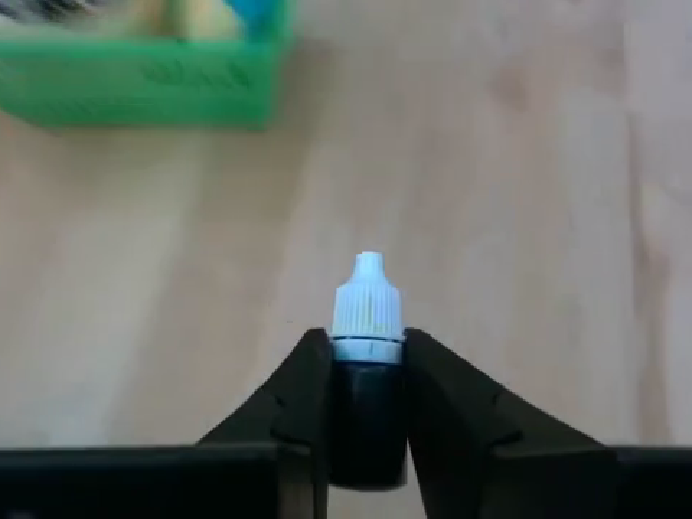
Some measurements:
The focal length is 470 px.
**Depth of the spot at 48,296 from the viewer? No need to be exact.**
Close to 185 mm.

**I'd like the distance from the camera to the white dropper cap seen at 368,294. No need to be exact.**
About 99 mm from the camera.

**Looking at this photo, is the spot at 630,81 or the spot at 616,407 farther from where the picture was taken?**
The spot at 630,81 is more distant.

